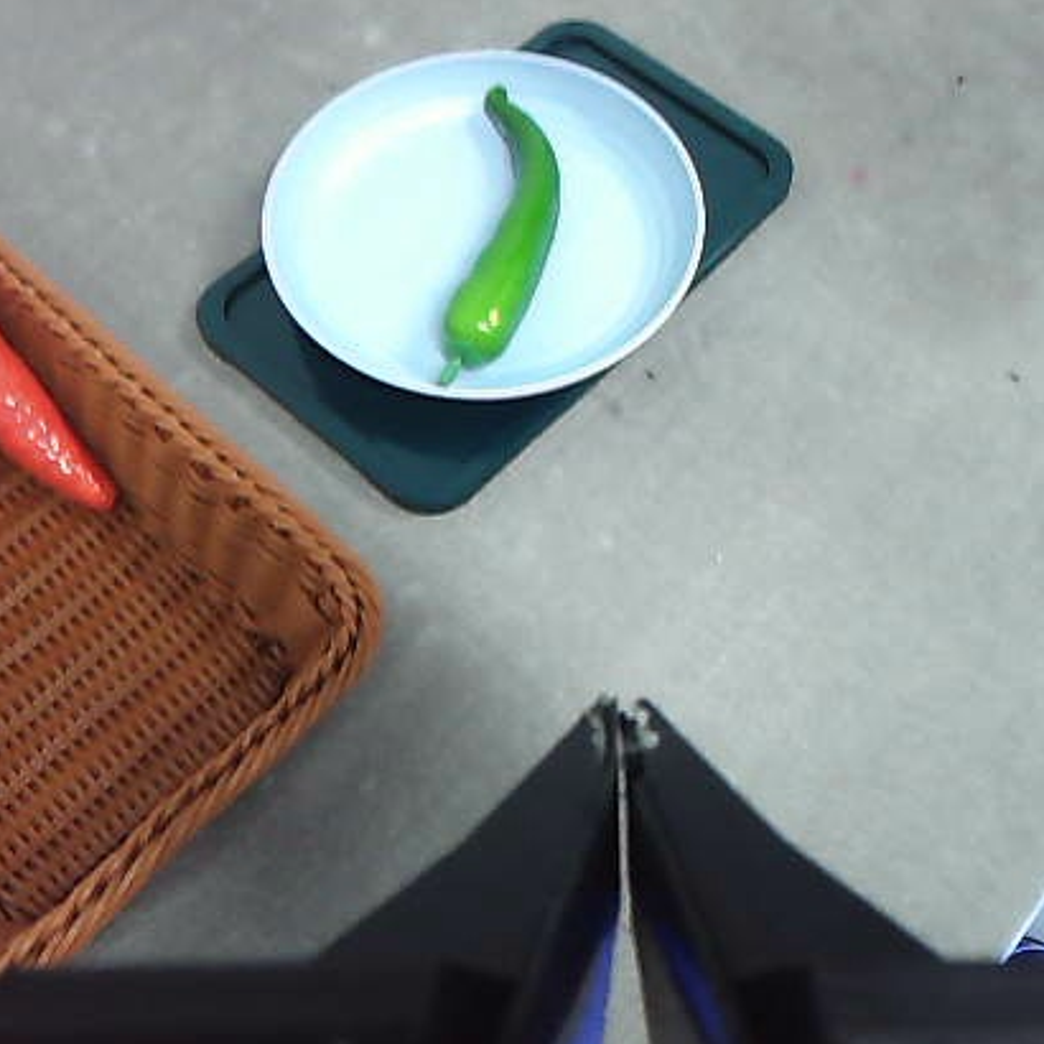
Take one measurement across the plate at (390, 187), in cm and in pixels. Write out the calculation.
True size: about 20.3 cm
Edge pixels: (263, 226), (704, 226)
Apparent size = 704 - 263 = 441 px
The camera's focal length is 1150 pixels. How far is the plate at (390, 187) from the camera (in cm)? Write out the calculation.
Distance = focal length * true size / apparent size = 1150 * 20.3 / 441 = 52.9 cm
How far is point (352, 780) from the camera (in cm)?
43.8
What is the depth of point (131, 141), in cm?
58.3
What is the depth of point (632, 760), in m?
0.11
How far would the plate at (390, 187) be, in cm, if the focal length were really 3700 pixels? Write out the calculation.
Distance = focal length * true size / apparent size = 3700 * 20.3 / 441 = 170.3 cm
